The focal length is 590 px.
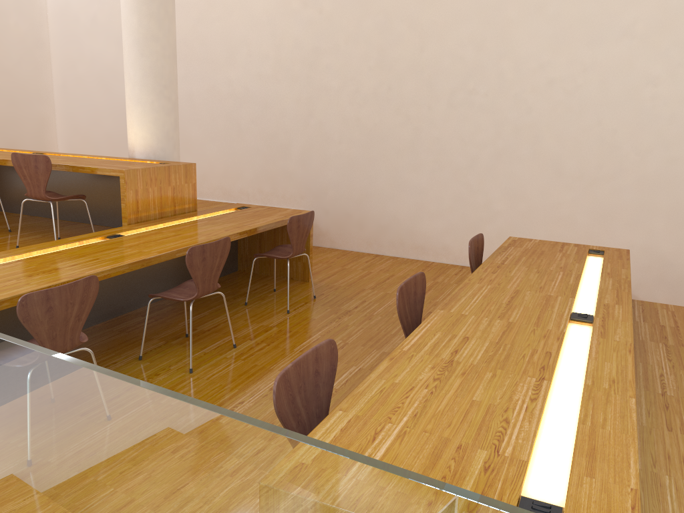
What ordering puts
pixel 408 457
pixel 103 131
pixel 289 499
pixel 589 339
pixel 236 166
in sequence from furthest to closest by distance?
pixel 103 131 → pixel 236 166 → pixel 589 339 → pixel 408 457 → pixel 289 499

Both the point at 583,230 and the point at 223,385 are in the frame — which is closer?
the point at 223,385

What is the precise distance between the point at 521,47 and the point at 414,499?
193 inches

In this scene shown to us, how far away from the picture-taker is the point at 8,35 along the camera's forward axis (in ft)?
22.8

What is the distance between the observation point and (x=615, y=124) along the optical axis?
4967 millimetres

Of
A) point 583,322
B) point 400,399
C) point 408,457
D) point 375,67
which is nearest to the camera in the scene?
point 408,457

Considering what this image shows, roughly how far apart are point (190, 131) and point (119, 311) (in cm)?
330

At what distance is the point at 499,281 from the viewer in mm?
2965

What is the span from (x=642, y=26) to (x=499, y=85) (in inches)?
46.6

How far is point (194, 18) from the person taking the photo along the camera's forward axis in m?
6.49

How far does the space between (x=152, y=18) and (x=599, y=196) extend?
4.00 m

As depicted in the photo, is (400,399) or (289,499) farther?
(400,399)

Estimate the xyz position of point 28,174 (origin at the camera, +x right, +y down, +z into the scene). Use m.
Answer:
(-2.18, -0.57, 4.11)

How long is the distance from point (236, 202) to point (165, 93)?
200 centimetres

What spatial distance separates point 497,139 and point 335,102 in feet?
5.47

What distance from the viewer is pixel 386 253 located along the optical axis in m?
6.08

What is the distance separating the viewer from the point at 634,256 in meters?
5.11

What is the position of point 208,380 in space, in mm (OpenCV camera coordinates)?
(-710, 657, 3141)

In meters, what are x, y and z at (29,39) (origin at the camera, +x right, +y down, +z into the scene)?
(-3.80, -2.64, 7.20)

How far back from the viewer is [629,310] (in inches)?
101

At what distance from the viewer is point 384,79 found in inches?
225

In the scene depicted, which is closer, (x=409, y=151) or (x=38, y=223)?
(x=38, y=223)

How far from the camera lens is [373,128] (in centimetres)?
587
